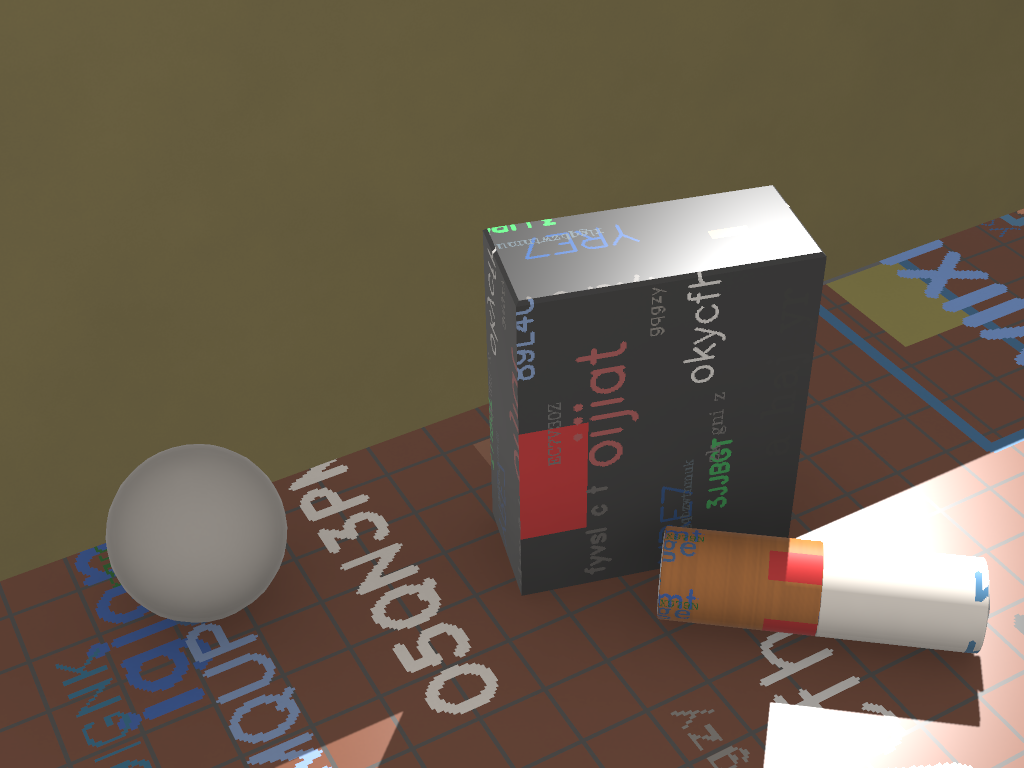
The spot at [798, 440] sits 33.7 centimeters from the camera.
The distance from the camera to the box at [646, 378] comes out to 31.5 centimeters.
The ball at [196, 533] sits 31.8 centimeters from the camera.
Comparing the spot at [278, 29] and the battery at [824, 589], the smaller distance from the camera belongs to the battery at [824, 589].
Between the spot at [767, 86] and the spot at [770, 363], the one that lies farther from the camera is the spot at [767, 86].
The depth of the spot at [987, 282] is 44.2 centimeters.
